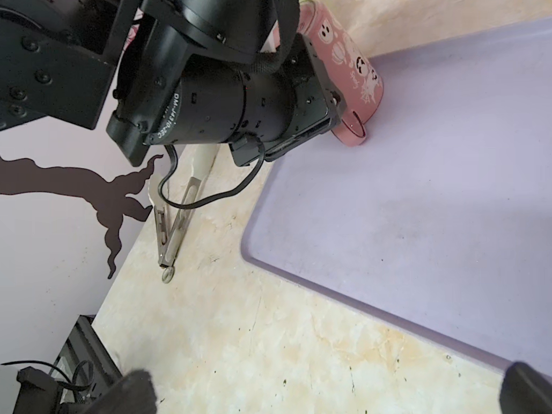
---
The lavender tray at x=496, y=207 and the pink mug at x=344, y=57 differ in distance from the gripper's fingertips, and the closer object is the lavender tray.
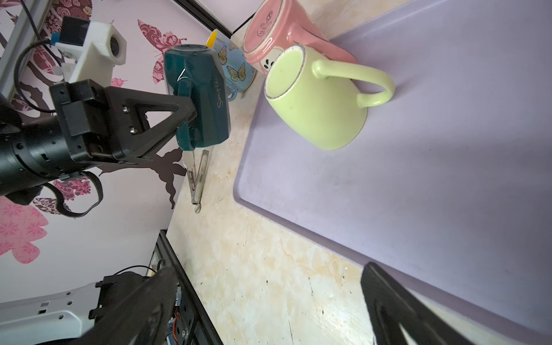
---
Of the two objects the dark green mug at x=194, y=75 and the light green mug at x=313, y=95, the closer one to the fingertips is the light green mug.
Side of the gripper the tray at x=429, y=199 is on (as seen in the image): right
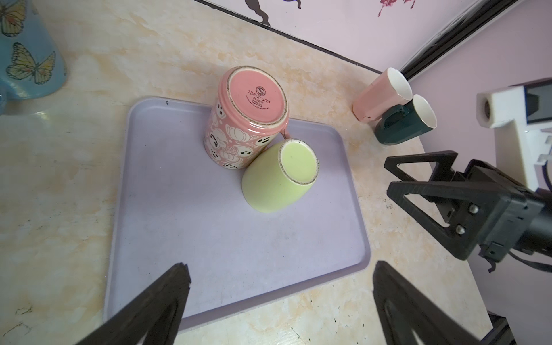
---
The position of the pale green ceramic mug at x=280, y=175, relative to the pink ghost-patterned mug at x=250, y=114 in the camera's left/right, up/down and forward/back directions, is 3 centimeters to the right, 6 centimeters down and 1 centimeter forward.
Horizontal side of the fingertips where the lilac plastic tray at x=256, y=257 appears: left
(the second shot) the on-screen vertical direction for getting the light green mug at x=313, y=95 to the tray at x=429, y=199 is down
